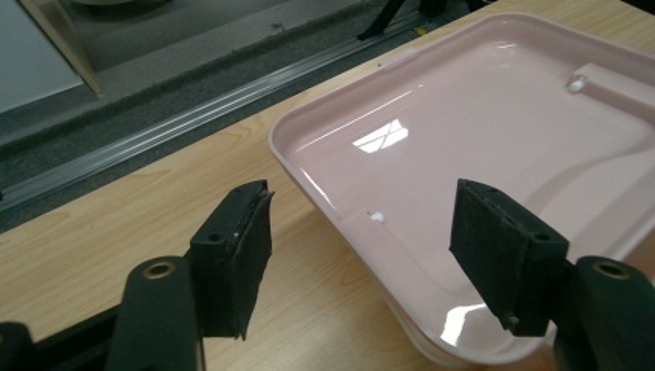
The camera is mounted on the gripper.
Let me know the depth of the point at (492, 303). Answer: 7.9 cm
For this image, determine the depth of the point at (204, 84). Answer: 122.2 cm
Range to the pink lid near (495, 155)? Answer: 19.2 cm
Range to the point at (102, 306)? Answer: 23.5 cm
How much distance separates the camera from the point at (70, 237)? Answer: 26.4 cm
how far is it the point at (85, 234) to the pink lid near (495, 155) Answer: 30.4 cm
Is the point at (383, 226) set back farther from the camera than the point at (85, 234)? Answer: Nope
Tell me the distance from the camera to the point at (512, 56). Answer: 24.5 cm
